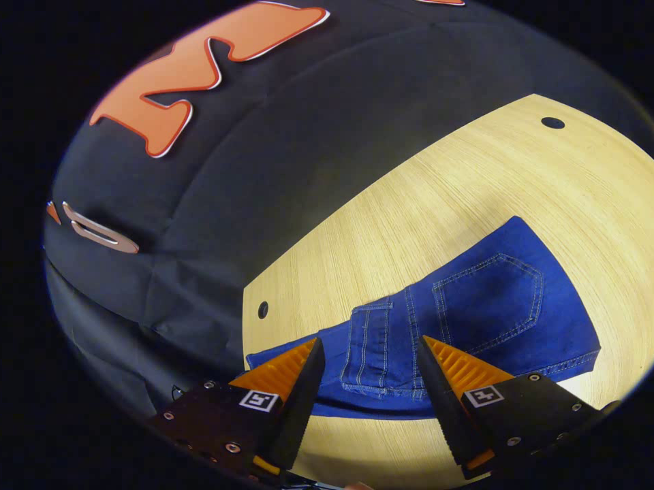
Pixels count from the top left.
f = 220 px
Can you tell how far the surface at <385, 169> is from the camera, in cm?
44.7 centimetres

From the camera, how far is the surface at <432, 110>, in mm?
311 millimetres

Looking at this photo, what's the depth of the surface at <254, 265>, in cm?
66.4 centimetres

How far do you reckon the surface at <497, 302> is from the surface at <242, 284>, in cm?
76.7 centimetres

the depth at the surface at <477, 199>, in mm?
276 millimetres

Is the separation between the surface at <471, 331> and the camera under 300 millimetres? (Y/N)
Y

